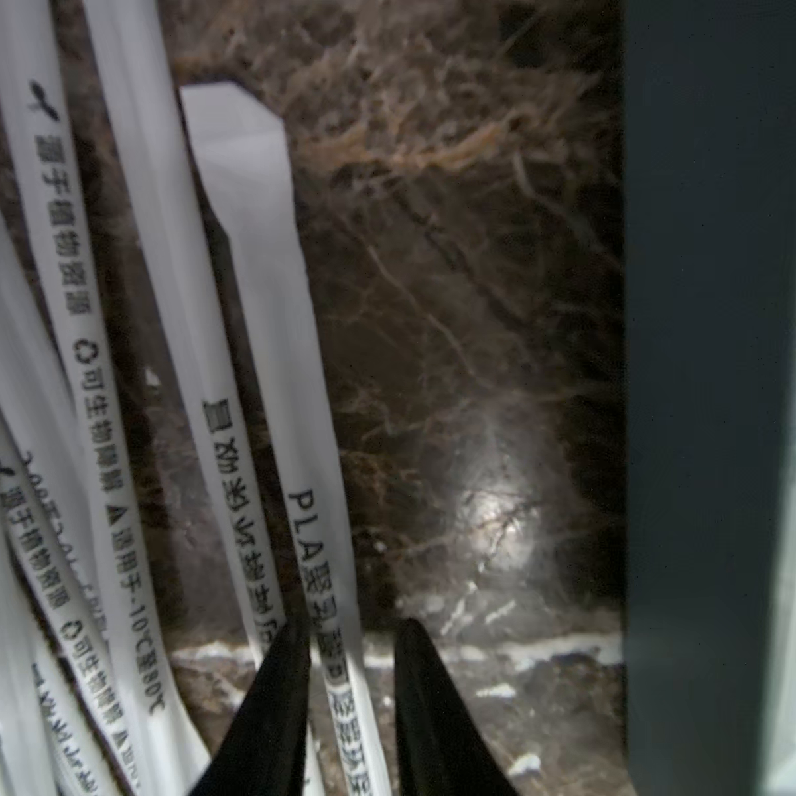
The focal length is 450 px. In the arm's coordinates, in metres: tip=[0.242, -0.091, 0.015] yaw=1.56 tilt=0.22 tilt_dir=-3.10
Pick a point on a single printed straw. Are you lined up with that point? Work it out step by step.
Single printed straw: pixel (310, 523)
Going straight down, the gripper lands at: (343, 633)
Offset right in the picture ≈ -0.007 m
Offset up in the picture ≈ 0.025 m
Picture right, in the arm's axes = (cos(yaw), sin(yaw)) = (cos(1.56), sin(1.56)) = (0.011, 1.000)
Picture up, in the arm's axes = (-sin(yaw), cos(yaw)) = (-1.000, 0.011)
Move = offset right × picture right + offset up × picture up = -0.007 × (0.011, 1.000) + 0.025 × (-1.000, 0.011) = (-0.025, -0.007) m
Target = tip + move = (0.242, -0.091) + (-0.025, -0.007) = (0.217, -0.098) m
Length of the move = √((-0.025)² + (-0.007)²) = 0.026 m
Lined up (within 0.02 m)? 0.026 ≥ 0.02, so no
